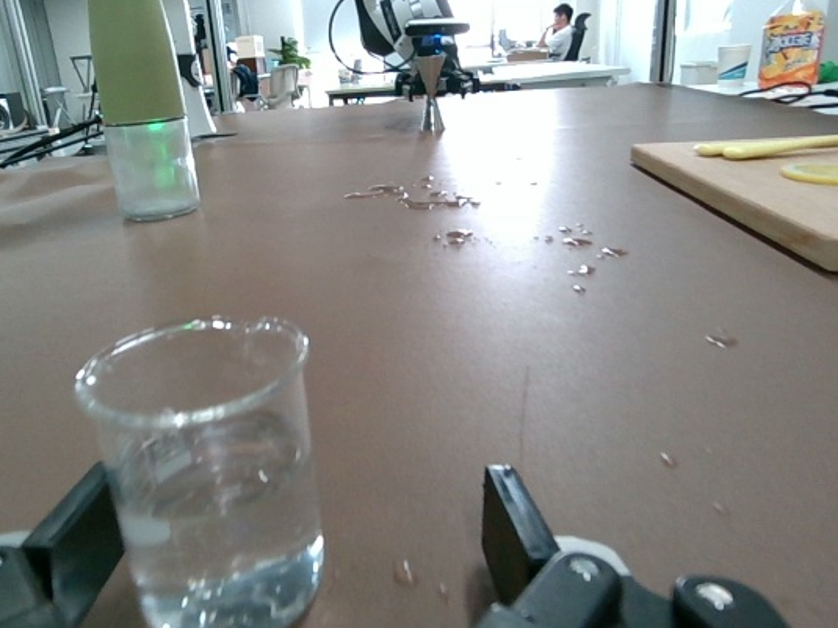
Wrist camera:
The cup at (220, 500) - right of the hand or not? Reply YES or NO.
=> NO
